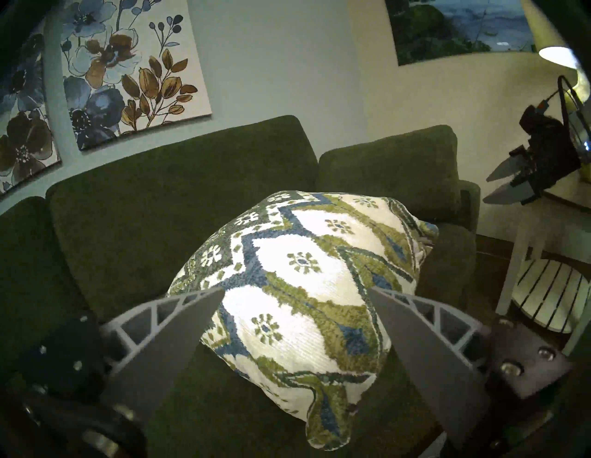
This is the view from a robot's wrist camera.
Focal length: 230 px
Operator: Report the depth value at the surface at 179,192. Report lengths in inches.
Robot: 27.1 inches
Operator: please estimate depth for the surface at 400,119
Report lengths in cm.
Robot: 151.8 centimeters
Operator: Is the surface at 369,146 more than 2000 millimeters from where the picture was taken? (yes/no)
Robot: no
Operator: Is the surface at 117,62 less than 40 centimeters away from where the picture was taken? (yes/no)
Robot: no
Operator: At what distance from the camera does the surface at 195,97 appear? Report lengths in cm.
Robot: 97.6 centimeters
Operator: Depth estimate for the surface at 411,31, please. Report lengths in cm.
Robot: 115.1 centimeters
